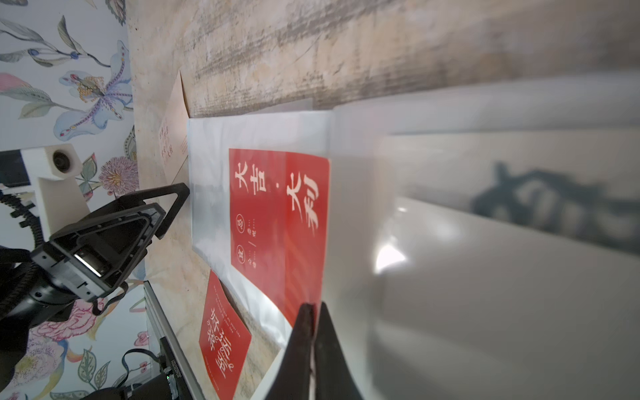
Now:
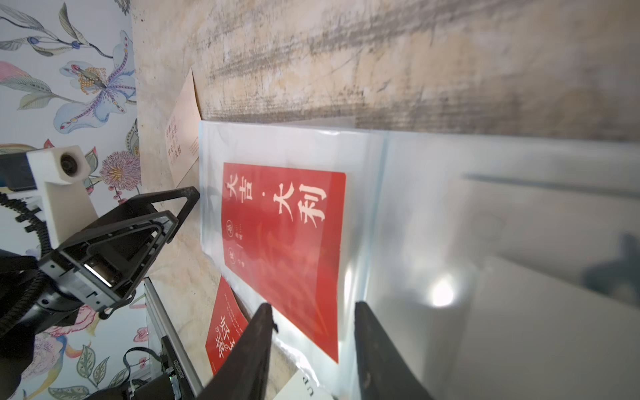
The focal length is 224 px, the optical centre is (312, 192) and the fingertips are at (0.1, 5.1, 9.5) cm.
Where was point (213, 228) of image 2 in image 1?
[201, 222]
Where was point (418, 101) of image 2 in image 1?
[366, 79]
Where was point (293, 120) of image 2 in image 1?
[264, 108]
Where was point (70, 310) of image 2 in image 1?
[64, 304]
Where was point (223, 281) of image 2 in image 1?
[212, 274]
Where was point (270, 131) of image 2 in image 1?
[244, 121]
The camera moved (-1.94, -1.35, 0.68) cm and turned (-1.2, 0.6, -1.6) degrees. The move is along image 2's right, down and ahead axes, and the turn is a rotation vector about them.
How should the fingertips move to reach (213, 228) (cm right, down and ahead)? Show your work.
Same point in image 1: (201, 222)
Lens distortion: small
Corrected for the turn = (201, 222) rotated by (1.2, -0.6, 1.6) degrees = (198, 214)
Shift in x = 198 - 213 = -15 px
Pixels from centre = 198 - 312 = -114 px
Depth = (focal length × move right - pixels from centre × move ahead) / shift = (224 × (-1.94) - (-114) × 0.68) / (-15) = (-434.56 - (-77.52)) / (-15) = -357.04 / (-15) = 23.8 cm
Right of the camera = (x - centre x) × depth / focal length = (213 - 312) × 23.8 / 224 = -10.5 cm
Down from the camera = (y - centre y) × depth / focal length = (228 - 192) × 23.8 / 224 = 3.8 cm
From the fingertips = (right, down, depth) - fingertips = (-10.5, 3.8, 23.8) - (0.1, 5.1, 9.5) = (-10.6, -1.3, 14.3) cm
Between the fingers? no
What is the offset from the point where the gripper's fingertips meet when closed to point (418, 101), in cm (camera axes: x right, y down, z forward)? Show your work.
Same point in image 1: (366, 79)
Lens distortion: small
Corrected for the turn = (366, 79) rotated by (1.2, -0.6, 1.6) degrees = (367, 75)
Shift in x = 367 - 418 = -51 px
Pixels from centre = 367 - 312 = 55 px
Depth = (focal length × move right - pixels from centre × move ahead) / shift = (224 × (-1.94) - 55 × 0.68) / (-51) = (-434.56 - 37.4) / (-51) = -471.96 / (-51) = 9.3 cm
Right of the camera ≈ 4.4 cm
Down from the camera ≈ -3.5 cm
From the fingertips = (right, down, depth) - fingertips = (4.4, -3.5, 9.3) - (0.1, 5.1, 9.5) = (4.3, -8.6, -0.2) cm
Between the fingers? no
